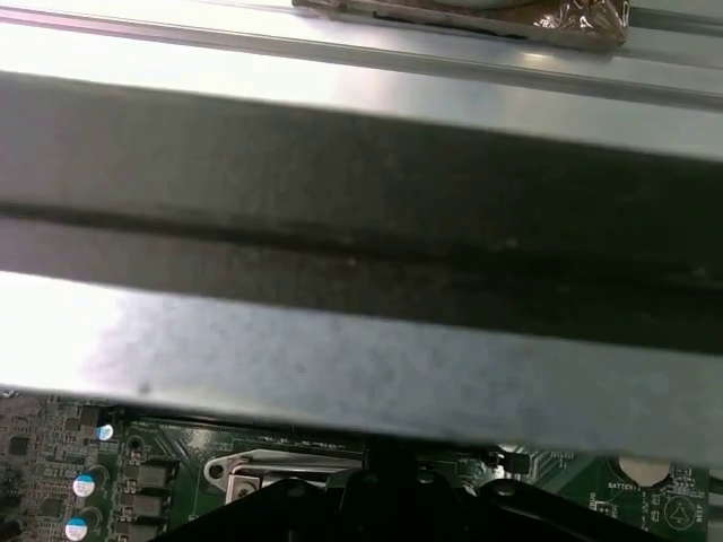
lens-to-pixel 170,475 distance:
7 in
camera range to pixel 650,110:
8 in
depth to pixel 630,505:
7 in
